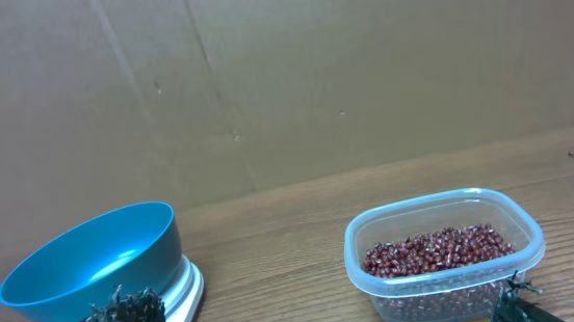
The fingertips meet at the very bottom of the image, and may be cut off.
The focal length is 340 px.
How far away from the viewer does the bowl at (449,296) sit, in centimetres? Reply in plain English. 26.1 cm.
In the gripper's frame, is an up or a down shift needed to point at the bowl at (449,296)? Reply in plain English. Go down.
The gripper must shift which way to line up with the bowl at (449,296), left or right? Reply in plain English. From what I can see, right.
